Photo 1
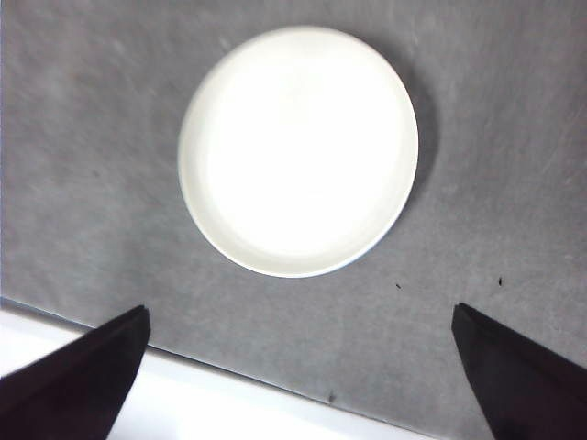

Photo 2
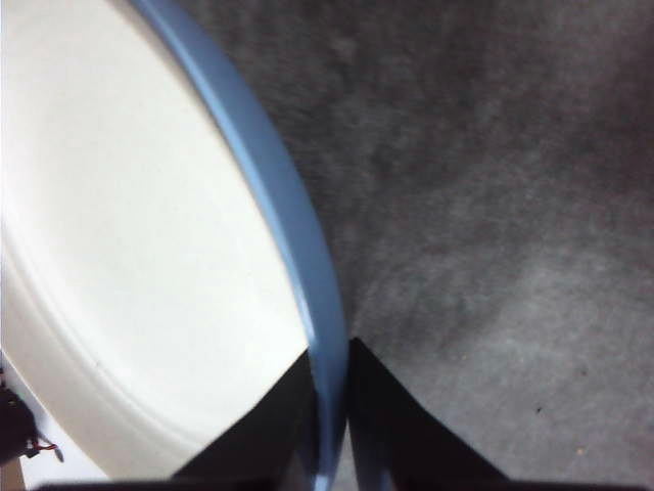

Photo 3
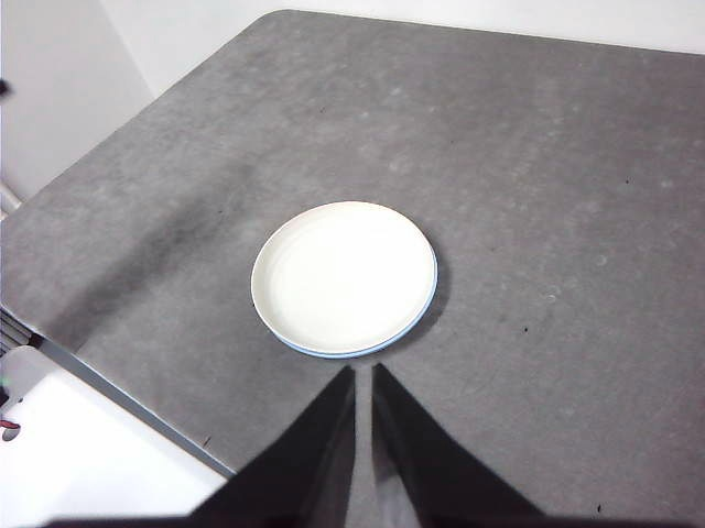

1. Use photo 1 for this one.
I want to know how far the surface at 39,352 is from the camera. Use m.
0.434
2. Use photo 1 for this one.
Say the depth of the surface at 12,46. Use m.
0.468
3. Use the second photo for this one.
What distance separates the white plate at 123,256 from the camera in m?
0.178
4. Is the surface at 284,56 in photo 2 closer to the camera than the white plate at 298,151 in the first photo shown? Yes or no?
Yes
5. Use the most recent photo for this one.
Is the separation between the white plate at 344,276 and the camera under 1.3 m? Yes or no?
Yes
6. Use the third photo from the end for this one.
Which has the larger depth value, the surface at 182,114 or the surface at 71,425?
surface at 182,114
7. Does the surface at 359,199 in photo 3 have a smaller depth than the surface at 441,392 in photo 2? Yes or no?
No
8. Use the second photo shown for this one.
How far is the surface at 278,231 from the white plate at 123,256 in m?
0.113
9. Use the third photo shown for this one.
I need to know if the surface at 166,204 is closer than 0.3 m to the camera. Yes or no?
No
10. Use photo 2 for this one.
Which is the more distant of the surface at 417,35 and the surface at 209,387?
surface at 209,387
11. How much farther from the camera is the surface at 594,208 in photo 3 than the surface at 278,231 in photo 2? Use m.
0.475
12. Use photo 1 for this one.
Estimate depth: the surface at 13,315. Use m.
0.449
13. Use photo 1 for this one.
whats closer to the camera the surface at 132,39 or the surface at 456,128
surface at 456,128
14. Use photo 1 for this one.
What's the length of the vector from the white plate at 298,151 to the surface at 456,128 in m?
0.130
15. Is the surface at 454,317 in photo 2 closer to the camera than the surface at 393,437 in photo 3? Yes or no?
No
